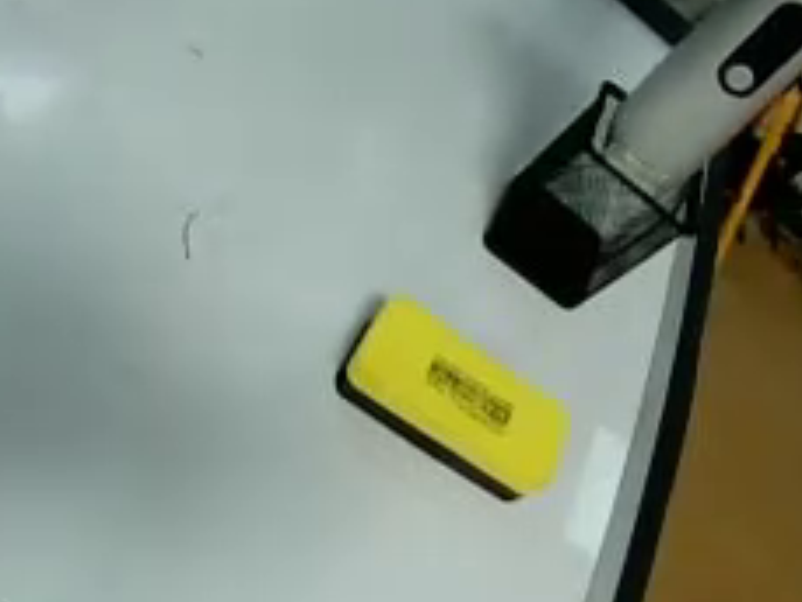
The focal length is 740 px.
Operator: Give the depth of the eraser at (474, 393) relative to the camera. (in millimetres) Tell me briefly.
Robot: Maybe 340 mm.
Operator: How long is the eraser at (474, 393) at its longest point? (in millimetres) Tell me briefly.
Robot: It's about 116 mm long.
